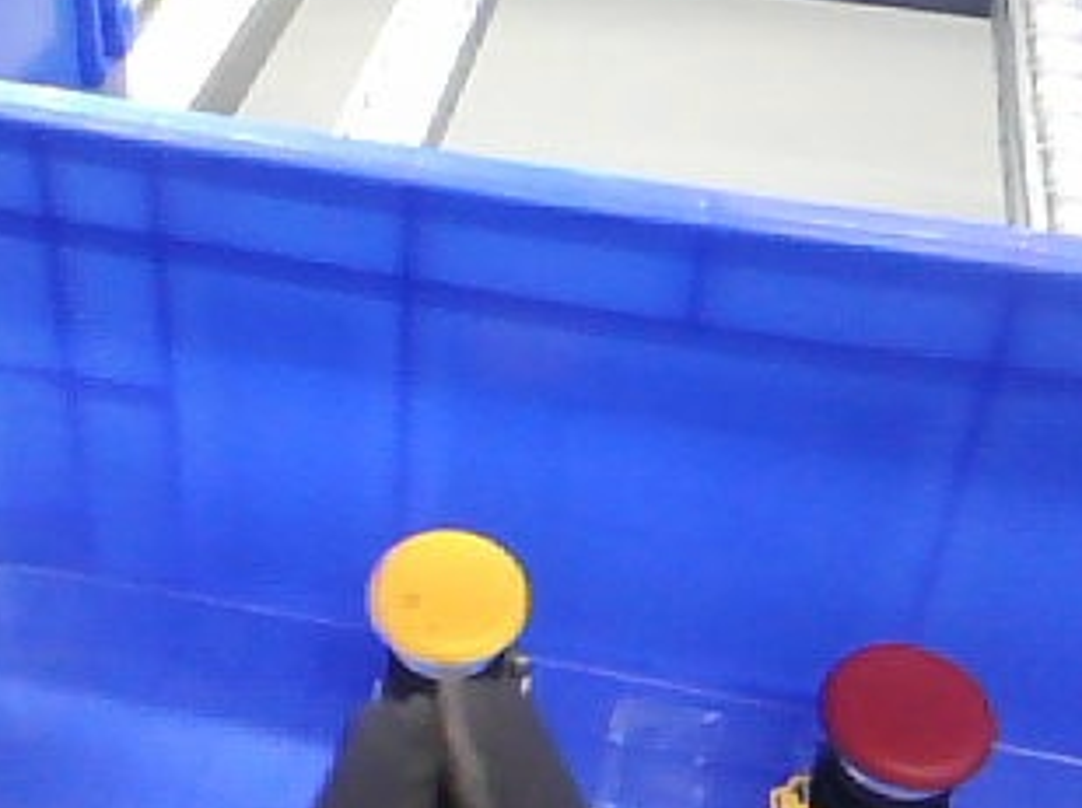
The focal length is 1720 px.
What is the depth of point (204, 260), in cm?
42.8
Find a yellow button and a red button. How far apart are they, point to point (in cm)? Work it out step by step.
Yellow button: pixel (446, 599), depth ≈ 40.6 cm
Red button: pixel (905, 708), depth ≈ 39.0 cm
Difference in the image plane ≈ 10.5 cm
Depth difference = 40.6 - 39.0 = 1.6 cm
Straight-line distance = √(difference in the image plane² + depth difference²) = √(10.5² + 1.6²) = 10.6 cm
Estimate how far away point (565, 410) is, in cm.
43.1
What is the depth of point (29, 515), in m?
0.499
